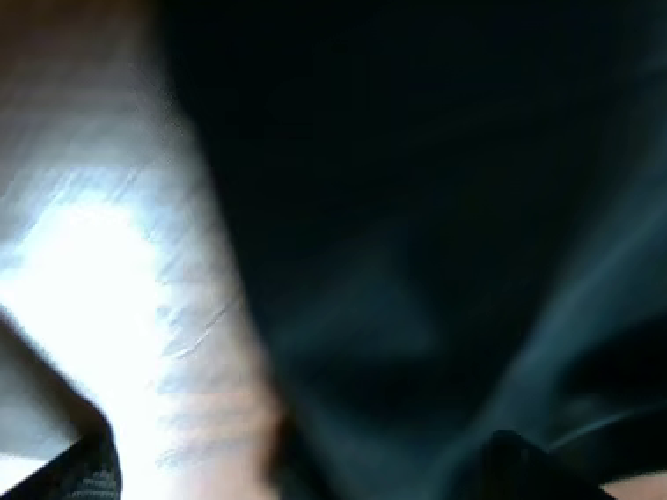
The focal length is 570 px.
As seen in the photo, which lies farther from the camera: the spot at (153, 104) or the spot at (558, 29)?
[a] the spot at (153, 104)
[b] the spot at (558, 29)
[b] the spot at (558, 29)
Taking depth into account, what's the distance between the spot at (153, 104) and the spot at (400, 154)?
[a] 63 mm
[b] 36 mm
[b] 36 mm
For this image, determine the depth of the spot at (518, 192).
[a] 100 mm
[b] 174 mm
[c] 57 mm
[a] 100 mm
Is the camera more than 200 mm away from the spot at (442, 291)?
[a] No
[b] Yes
[a] No
depth from camera for the spot at (206, 316)
[a] 19 mm
[b] 51 mm
[c] 85 mm
[d] 31 mm
[c] 85 mm
